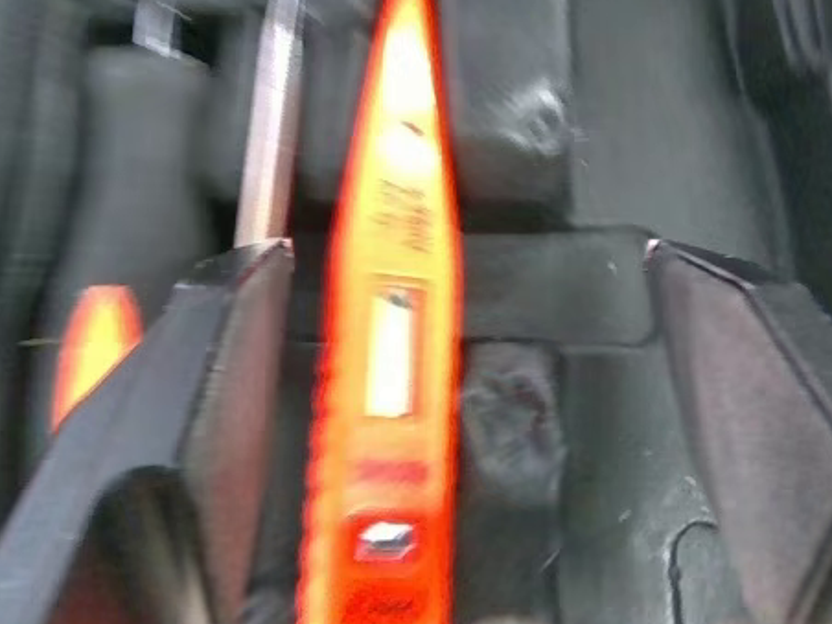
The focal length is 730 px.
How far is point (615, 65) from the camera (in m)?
0.12
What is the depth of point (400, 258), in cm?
10.0
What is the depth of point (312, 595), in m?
0.08
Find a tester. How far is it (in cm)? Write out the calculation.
Location: (391, 335)
Endpoints: (326, 308), (460, 313)
Size in the image = √((460 - 326)² + (313 - 308)²) = 134 px
Physical size ≈ 1.8 cm
Distance from the camera = focal length × physical size / size in the image = 730 × 1.8 / 134 = 9.8 cm
